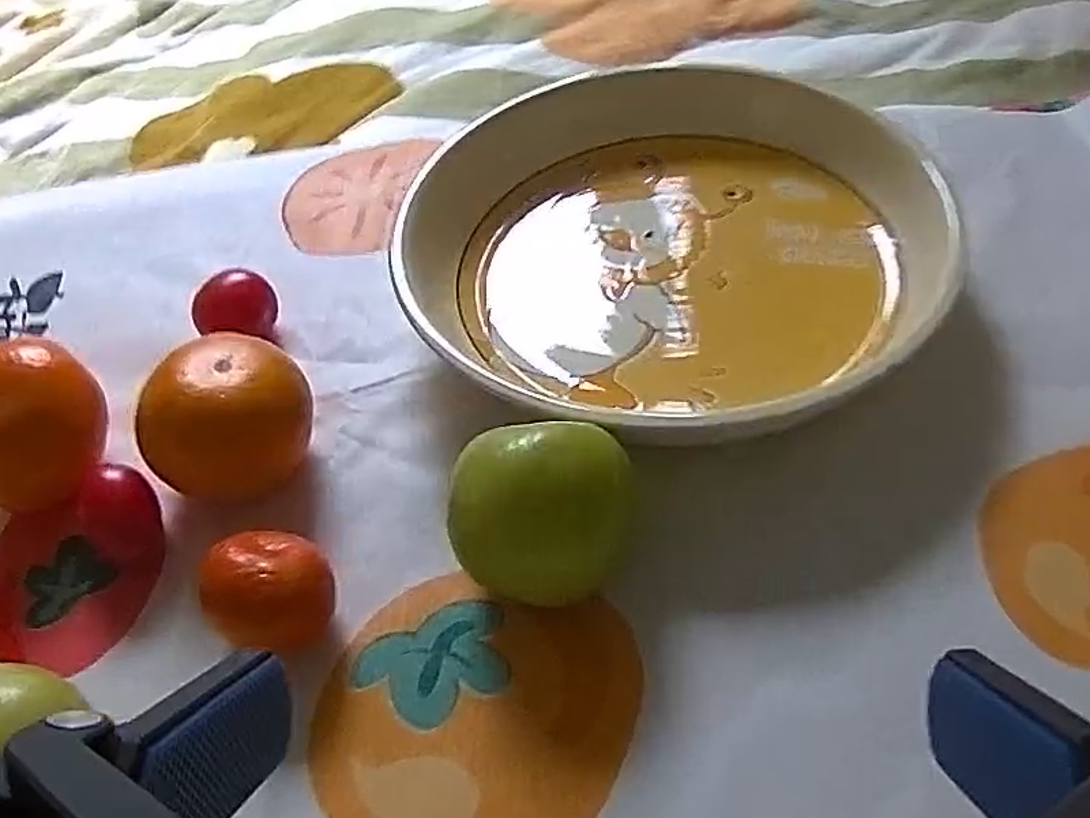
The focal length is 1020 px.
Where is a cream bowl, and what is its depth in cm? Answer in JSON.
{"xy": [525, 137], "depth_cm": 40.5}
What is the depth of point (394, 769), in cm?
25.9
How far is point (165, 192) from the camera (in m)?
0.449
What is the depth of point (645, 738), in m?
0.261
